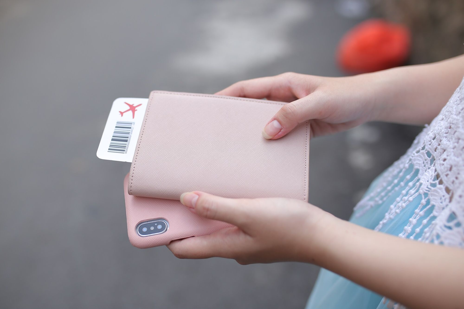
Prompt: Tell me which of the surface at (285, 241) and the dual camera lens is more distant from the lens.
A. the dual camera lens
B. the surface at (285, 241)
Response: A

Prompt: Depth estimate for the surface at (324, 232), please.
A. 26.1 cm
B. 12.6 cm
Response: A

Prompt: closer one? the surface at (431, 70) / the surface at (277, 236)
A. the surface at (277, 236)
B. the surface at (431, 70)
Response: A

